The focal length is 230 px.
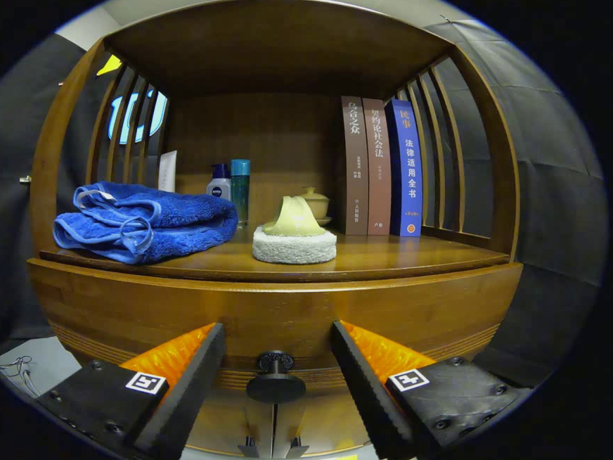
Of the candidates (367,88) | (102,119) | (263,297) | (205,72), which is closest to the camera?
(263,297)

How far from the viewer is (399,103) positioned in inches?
12.73

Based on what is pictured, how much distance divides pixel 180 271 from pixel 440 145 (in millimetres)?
417

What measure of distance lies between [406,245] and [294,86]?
1.504 ft

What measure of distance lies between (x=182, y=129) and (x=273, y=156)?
23.4 centimetres

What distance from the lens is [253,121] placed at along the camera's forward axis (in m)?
0.460

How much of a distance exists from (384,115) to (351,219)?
22.1 centimetres

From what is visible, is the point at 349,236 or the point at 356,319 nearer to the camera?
the point at 356,319

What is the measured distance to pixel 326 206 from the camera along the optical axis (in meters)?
0.422

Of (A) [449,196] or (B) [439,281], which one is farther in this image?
(A) [449,196]

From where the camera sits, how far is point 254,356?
12.9cm

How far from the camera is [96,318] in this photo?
0.362ft

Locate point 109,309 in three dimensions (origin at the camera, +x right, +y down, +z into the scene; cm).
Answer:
(-14.3, 6.8, 11.3)

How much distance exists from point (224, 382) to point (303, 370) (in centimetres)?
5.9

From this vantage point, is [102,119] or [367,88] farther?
[367,88]

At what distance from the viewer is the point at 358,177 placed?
13.73 inches

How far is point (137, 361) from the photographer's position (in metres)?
0.068

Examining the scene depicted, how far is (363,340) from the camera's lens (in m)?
0.111

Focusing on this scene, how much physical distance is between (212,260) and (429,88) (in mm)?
492

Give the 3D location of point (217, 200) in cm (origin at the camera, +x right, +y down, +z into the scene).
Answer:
(-10.7, -4.2, 26.2)

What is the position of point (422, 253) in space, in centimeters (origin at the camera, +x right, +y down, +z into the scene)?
(12.2, 2.7, 21.7)

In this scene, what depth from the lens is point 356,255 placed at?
20.7 centimetres

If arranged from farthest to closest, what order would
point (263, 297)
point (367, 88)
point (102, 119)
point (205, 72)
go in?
point (367, 88)
point (205, 72)
point (102, 119)
point (263, 297)
